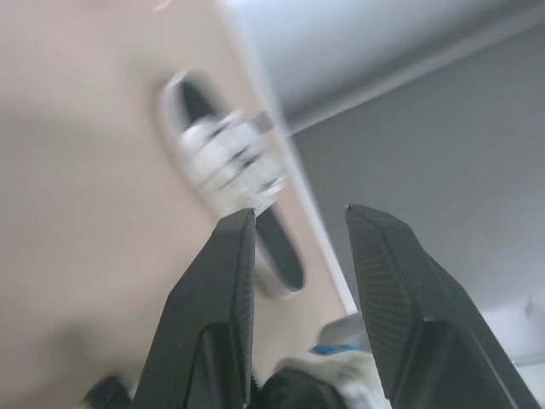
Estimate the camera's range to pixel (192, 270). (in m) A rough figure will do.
0.07 m.

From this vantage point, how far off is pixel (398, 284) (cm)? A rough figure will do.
7 cm.

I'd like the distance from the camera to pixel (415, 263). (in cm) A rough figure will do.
7 cm.

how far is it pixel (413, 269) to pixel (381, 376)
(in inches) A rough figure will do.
1 in.

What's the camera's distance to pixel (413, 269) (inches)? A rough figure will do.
3 in.

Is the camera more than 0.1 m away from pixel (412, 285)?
No.

